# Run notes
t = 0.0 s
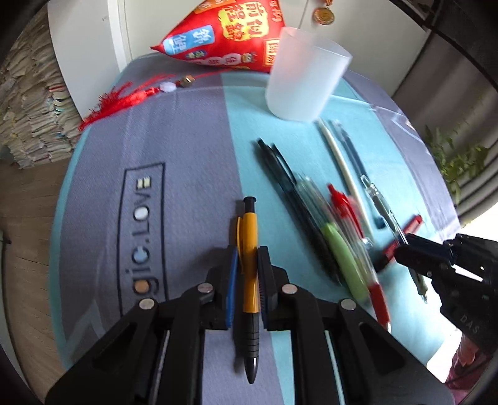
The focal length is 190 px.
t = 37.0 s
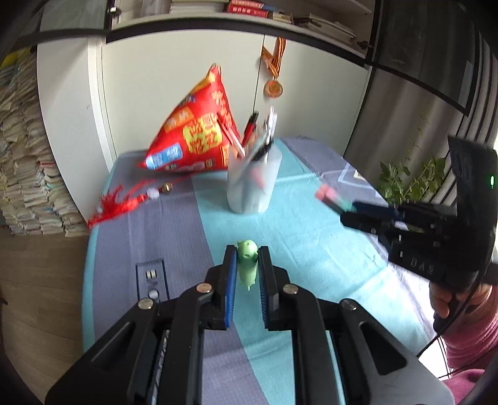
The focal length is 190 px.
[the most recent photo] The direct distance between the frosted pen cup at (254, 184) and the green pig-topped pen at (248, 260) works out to 0.148 m.
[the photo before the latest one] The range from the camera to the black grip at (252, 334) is 0.098 m.
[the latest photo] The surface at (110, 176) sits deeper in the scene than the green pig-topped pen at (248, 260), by 0.194 m.
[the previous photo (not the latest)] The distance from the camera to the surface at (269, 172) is 0.161 m.
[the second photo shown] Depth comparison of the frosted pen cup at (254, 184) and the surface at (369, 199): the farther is the surface at (369, 199).
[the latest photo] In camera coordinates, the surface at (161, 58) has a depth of 0.400 m.
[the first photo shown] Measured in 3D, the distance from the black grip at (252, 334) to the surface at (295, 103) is 0.205 m.
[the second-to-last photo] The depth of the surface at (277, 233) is 0.139 m.
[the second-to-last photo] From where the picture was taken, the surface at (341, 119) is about 0.220 m away.
